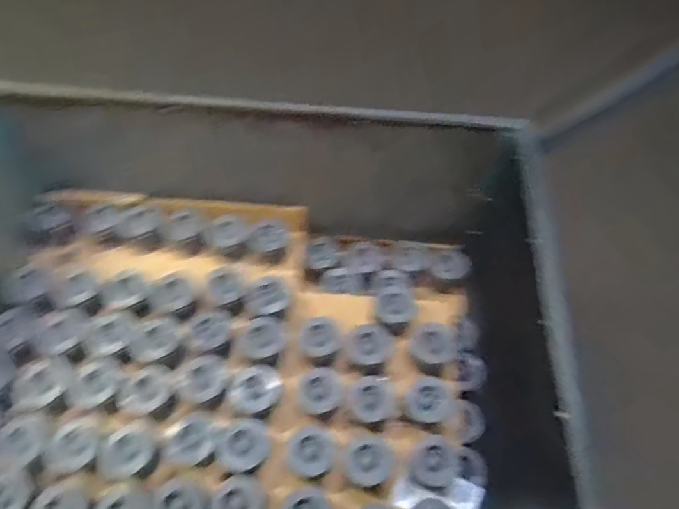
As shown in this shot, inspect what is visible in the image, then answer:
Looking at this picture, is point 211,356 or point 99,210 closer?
point 211,356

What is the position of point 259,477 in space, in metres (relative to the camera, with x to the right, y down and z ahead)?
(-0.153, 0.424, 0.964)

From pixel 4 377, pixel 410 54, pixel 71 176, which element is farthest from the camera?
pixel 410 54

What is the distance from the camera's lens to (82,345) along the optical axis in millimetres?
1043

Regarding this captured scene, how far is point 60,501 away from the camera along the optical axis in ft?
2.97

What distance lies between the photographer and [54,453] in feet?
3.10

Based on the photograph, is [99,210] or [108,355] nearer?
[108,355]

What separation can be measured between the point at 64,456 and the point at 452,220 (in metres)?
1.00

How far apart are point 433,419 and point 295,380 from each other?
0.29 metres

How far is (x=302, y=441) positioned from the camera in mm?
959

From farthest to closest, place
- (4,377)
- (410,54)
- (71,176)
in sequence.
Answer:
(410,54) > (71,176) > (4,377)

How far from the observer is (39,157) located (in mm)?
1084

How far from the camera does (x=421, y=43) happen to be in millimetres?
1278

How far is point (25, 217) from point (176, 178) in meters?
0.33

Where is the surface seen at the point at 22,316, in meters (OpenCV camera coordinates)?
(-0.669, 0.132, 1.069)

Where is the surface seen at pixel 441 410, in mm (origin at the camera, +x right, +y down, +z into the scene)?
(205, 313, 1018)

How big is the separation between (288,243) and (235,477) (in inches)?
20.30

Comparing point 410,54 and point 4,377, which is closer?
point 4,377

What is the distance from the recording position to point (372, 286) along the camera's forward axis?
122.7cm

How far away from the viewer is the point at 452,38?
3.801 feet

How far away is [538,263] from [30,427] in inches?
37.86

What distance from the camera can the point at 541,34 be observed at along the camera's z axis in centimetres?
83.6

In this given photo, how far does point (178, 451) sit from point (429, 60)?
1050 millimetres
